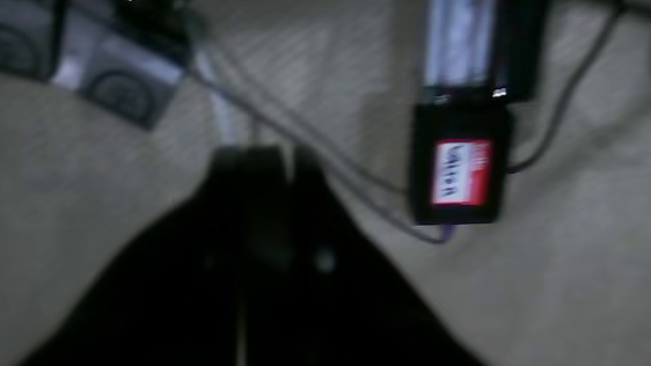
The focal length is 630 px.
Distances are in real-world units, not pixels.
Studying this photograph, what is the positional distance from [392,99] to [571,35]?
7.19 inches

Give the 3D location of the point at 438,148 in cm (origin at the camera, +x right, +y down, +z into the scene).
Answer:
(10.7, -3.2, 62.7)

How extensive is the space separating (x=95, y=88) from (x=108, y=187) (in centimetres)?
12.3

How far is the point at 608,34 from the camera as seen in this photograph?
2.166 ft

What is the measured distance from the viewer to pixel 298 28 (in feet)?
2.112

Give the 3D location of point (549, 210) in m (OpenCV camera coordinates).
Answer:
(0.255, 0.033, 0.754)

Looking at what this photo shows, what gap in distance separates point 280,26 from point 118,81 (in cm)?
17.3

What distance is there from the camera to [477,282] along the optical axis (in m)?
0.800

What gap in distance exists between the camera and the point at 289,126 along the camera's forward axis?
69.2 centimetres

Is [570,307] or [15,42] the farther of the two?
[570,307]

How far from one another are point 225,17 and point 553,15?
32.1 cm

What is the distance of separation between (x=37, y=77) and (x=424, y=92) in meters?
0.386

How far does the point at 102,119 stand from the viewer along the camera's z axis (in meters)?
0.656

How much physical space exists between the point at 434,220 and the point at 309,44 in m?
0.220

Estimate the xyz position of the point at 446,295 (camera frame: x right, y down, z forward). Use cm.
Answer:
(15.1, 14.4, 80.9)

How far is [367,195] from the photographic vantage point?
29.01 inches

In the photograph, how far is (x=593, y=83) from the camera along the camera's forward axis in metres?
0.685

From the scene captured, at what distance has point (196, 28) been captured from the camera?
629mm

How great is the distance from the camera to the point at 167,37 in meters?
0.615
